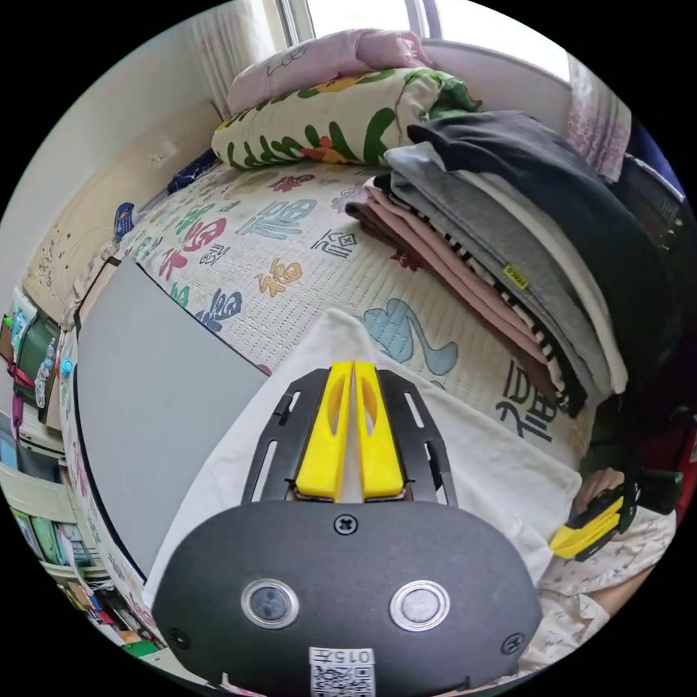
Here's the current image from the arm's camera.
Find the real distance, not the image one, between the surface at 486,369 and the surface at 468,406. Use a full sentence. Answer: Going straight from the surface at 486,369 to the surface at 468,406 covers 7.0 cm.
How far away from the viewer does the surface at 468,406 sit? Use a full sentence. Answer: The distance from the camera to the surface at 468,406 comes out to 26.5 cm.
Please tell me the depth of the surface at 446,188 as seen from the camera. Use a full sentence. Answer: The distance from the camera to the surface at 446,188 is 25.5 cm.
The surface at 456,210 is it farther from camera than the surface at 210,345? Answer: nope
